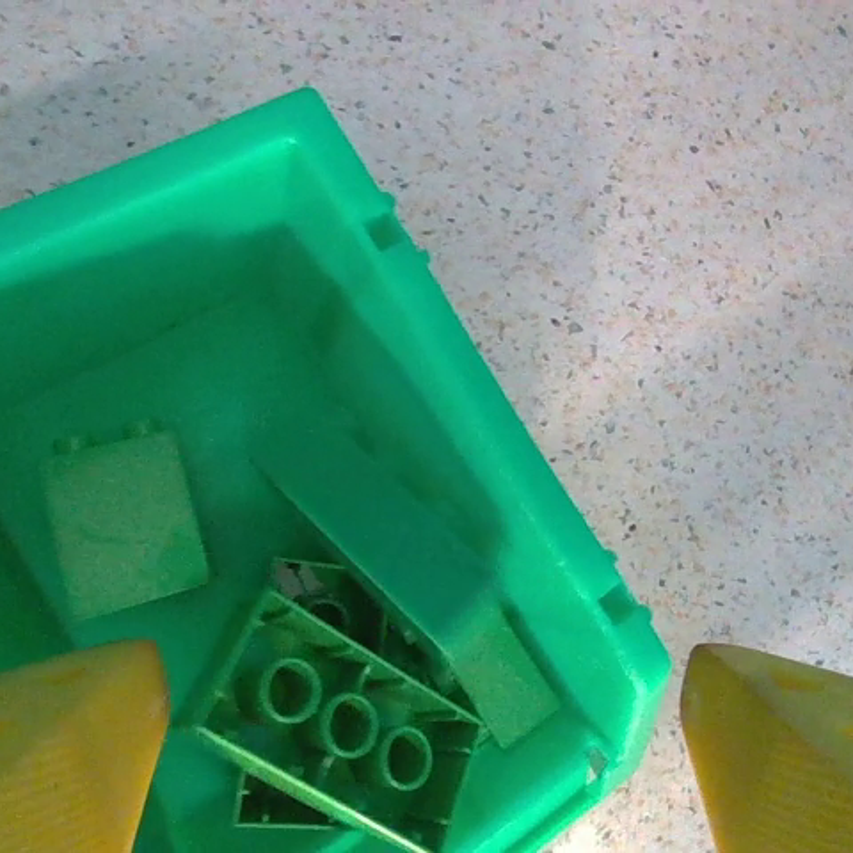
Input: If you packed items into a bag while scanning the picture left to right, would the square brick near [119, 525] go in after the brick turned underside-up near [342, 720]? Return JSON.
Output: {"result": "no"}
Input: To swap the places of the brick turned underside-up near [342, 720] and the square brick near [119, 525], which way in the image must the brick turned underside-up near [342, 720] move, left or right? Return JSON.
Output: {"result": "left"}
